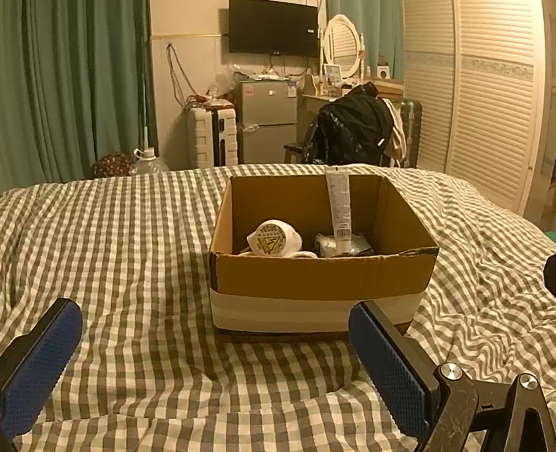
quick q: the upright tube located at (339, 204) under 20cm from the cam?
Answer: No.
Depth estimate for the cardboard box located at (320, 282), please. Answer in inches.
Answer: 11.2in from the camera.
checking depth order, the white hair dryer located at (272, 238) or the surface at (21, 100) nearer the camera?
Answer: The white hair dryer located at (272, 238), I think.
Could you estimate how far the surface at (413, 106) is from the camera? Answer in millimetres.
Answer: It's 2498mm away.
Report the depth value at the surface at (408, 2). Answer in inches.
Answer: Approximately 95.6in.
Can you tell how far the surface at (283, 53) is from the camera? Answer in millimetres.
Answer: 2291mm, roughly.
